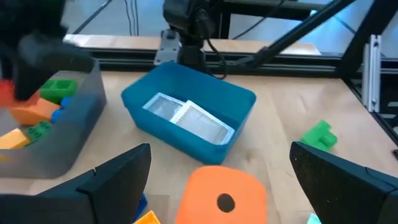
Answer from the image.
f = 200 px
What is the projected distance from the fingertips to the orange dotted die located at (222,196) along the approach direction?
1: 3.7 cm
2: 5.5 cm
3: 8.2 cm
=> 2
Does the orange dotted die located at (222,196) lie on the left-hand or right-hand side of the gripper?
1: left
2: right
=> 2
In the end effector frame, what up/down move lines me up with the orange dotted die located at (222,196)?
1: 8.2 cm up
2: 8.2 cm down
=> 2
